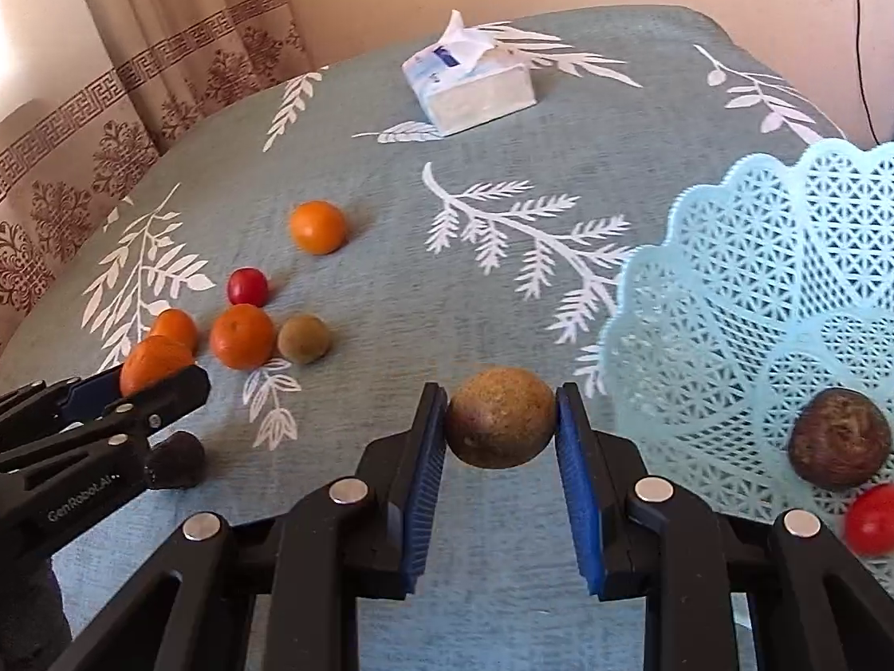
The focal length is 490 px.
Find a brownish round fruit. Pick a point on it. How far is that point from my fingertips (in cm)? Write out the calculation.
Where the fingertips would meet: pixel (499, 412), depth: about 12.9 cm
Brownish round fruit: pixel (499, 416), depth: about 11.0 cm
Forward = object depth - fingertip depth = 11.0 - 12.9 = -1.9 cm
Right of the fingertips: about 0.0 cm
Down from the fingertips: about -0.5 cm
Total distance = sqrt(forward^2 + right^2 + down^2) = sqrt((-1.9)^2 + 0.0^2 + (-0.5)^2) = 2.0 cm
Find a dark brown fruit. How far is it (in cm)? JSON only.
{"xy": [840, 437], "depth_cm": 12.9}
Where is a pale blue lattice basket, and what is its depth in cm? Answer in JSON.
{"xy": [860, 249], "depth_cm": 18.7}
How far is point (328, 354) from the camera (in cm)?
25.8
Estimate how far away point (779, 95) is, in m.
0.338
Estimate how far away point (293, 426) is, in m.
0.227
